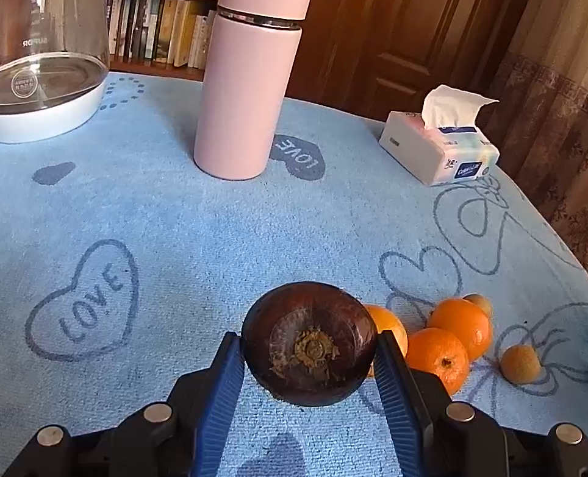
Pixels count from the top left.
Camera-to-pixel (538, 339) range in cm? 24.1
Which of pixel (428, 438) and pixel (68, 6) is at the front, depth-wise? pixel (428, 438)
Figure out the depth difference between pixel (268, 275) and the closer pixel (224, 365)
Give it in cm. 12.9
